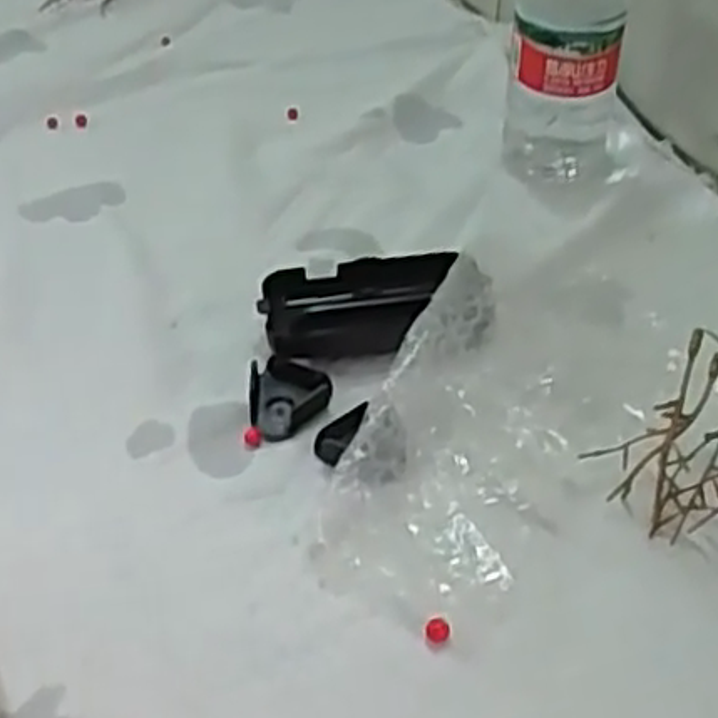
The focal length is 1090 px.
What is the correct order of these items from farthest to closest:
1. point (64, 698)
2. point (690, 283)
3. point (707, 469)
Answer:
point (690, 283), point (707, 469), point (64, 698)

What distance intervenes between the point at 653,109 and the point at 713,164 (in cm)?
6.1

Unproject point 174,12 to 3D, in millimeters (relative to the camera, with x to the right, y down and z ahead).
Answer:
(-137, -260, 827)

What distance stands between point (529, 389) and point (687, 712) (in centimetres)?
16.1

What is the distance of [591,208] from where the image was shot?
628mm

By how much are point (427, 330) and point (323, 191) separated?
0.622 ft

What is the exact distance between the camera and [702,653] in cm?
41.5

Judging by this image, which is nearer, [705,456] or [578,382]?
[705,456]

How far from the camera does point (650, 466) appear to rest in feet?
1.51

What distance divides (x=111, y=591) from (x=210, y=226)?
238mm

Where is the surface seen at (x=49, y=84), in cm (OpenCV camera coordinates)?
(-20.7, -18.4, 74.8)

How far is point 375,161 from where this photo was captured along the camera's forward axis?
671 mm

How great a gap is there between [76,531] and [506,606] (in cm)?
17.7

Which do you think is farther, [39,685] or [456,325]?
[456,325]

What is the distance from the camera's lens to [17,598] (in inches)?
17.16

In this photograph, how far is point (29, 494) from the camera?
47.4 centimetres

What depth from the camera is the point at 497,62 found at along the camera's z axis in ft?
2.44

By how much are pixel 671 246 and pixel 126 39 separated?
42.3cm

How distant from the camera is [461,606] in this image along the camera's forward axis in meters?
0.42

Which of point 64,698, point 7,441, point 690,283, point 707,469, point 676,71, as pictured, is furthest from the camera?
point 676,71

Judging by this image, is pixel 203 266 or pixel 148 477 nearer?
pixel 148 477

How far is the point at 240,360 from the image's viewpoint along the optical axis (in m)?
0.53

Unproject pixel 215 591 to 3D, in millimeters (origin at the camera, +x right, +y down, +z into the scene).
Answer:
(-55, 90, 433)
